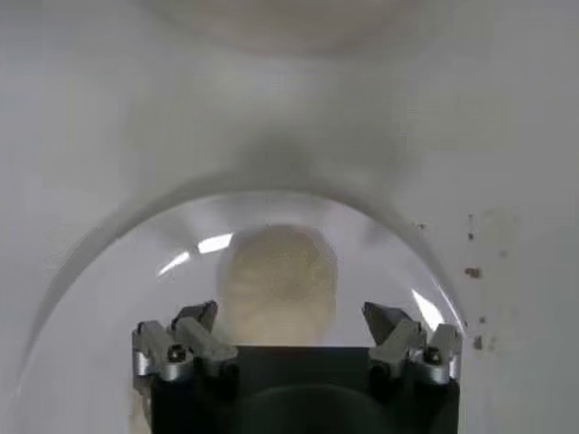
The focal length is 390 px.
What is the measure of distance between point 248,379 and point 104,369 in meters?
0.154

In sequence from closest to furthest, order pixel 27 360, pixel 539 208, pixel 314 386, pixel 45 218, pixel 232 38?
pixel 314 386 → pixel 27 360 → pixel 45 218 → pixel 232 38 → pixel 539 208

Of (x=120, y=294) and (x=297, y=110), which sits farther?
(x=297, y=110)

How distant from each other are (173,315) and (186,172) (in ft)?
0.333

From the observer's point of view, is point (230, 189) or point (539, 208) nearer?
point (230, 189)

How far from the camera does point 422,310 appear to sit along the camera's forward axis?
289 millimetres

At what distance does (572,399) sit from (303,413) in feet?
1.019

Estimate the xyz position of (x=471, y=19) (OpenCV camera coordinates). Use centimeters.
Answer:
(15.6, -17.0, 33.8)

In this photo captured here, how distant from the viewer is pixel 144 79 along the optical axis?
0.920 ft

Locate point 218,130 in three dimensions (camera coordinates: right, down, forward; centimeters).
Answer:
(-5.3, -6.5, 28.7)

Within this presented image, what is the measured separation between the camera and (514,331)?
0.317 metres

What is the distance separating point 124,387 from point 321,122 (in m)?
0.237

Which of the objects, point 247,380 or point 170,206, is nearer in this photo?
point 247,380

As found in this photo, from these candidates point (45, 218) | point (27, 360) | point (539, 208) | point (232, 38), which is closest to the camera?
point (27, 360)

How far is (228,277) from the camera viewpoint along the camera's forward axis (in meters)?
0.267

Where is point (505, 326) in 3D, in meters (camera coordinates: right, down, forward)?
(0.173, 0.088, 0.316)

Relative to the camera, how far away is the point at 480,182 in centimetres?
32.4

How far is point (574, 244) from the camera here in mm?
335

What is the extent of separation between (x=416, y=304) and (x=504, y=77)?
212 mm

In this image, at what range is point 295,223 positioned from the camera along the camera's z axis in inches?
10.61

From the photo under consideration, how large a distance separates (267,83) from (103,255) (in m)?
0.173

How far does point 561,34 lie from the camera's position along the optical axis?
0.354 m

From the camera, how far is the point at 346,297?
11.16 inches
